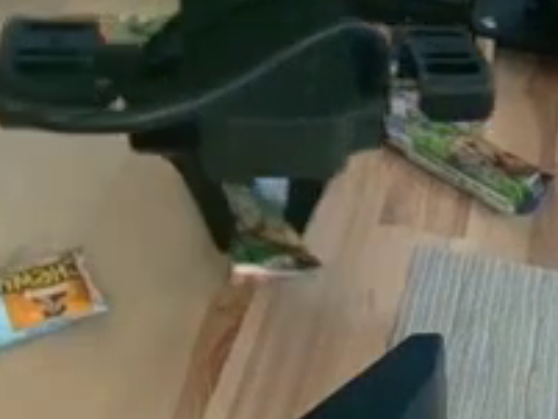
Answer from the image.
**what is the distance from camera to the bar at x=267, y=240 minus the distance to the spot at x=459, y=112
(Unit: cm) Number only.**
5.3

**Depth of the spot at x=351, y=123 from the viewer, in cm? Number only.**
30.4

**How far does the camera sit from the spot at x=109, y=301, in cm? Number only.**
41.4

**I'd like the distance from the camera to the spot at x=187, y=176. (Unit: cm) Number only.**
38.7

